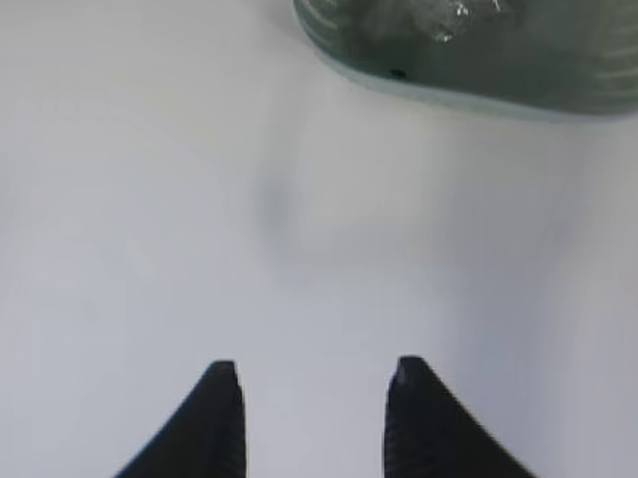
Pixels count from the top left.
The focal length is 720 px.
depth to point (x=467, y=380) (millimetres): 351
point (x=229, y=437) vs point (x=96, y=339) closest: point (x=229, y=437)
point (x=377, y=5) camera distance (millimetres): 346
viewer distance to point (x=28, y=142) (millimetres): 364
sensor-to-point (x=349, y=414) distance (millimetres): 356
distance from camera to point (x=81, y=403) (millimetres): 367
